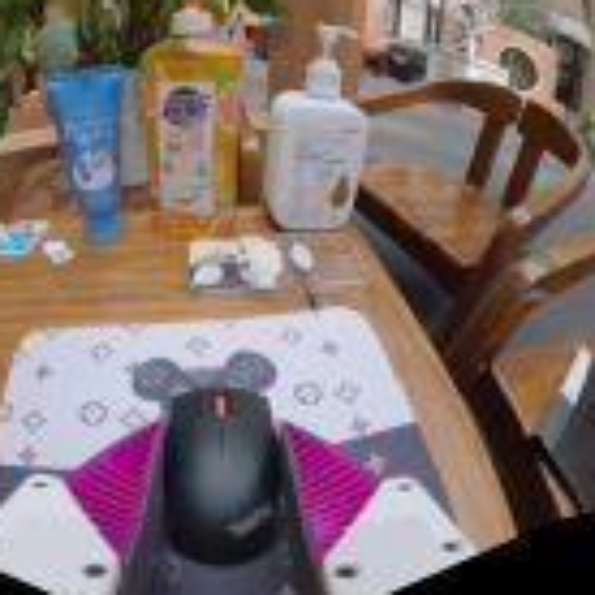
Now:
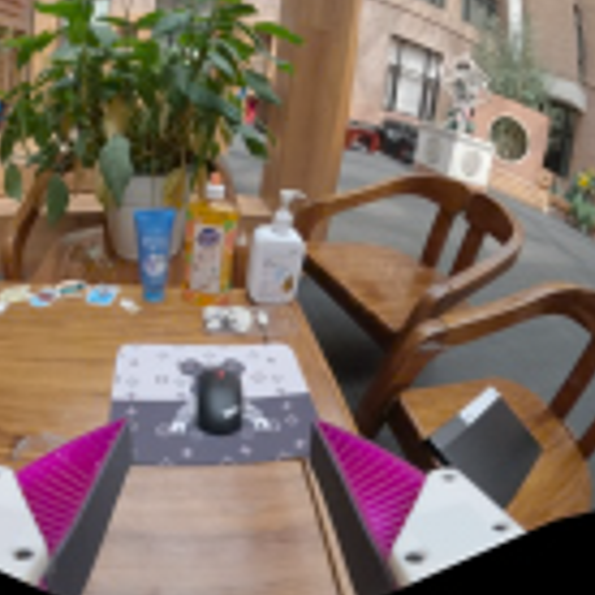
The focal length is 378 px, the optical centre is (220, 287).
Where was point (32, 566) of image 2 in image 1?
on the gripper
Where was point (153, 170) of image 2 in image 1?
[118, 62]
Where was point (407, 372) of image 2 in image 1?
[502, 331]
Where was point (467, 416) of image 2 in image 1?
[570, 392]
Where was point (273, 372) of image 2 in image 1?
[338, 380]
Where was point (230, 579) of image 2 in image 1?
out of view
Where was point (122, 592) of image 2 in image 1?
out of view
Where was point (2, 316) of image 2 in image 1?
out of view
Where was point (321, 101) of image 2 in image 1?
out of view
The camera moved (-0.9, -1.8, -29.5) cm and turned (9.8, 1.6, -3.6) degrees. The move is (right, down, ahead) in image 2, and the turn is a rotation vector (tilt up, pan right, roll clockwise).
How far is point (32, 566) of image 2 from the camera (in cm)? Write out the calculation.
Same point in image 1: it moves with the camera, so can't triangulate
Estimated depth ≈ 5.6 cm
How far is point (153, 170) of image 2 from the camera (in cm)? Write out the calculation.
Same point in image 1: (118, 62)
Lens distortion: too large to triangulate
Estimated depth ≈ 96.7 cm
